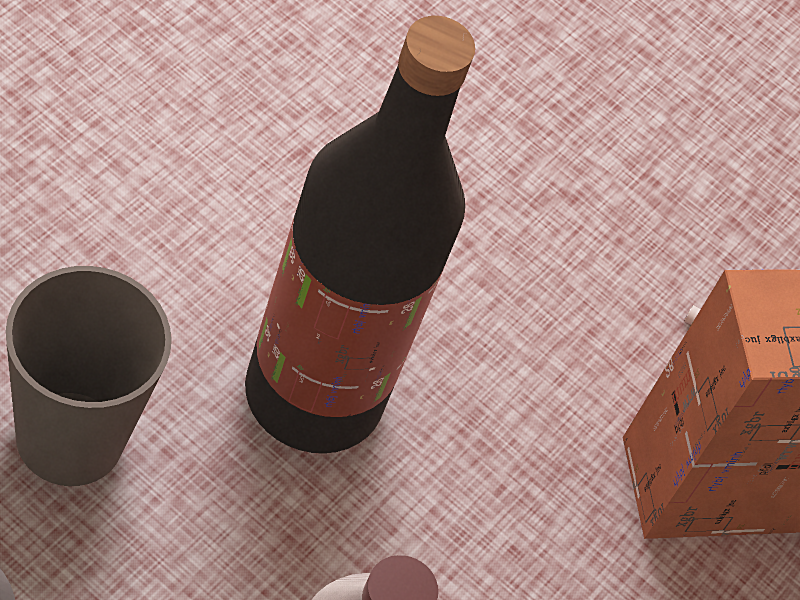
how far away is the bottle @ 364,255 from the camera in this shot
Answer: Maybe 104.2 centimeters.
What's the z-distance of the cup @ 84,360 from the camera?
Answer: 116.1 centimeters or so.
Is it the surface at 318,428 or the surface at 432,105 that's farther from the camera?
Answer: the surface at 318,428
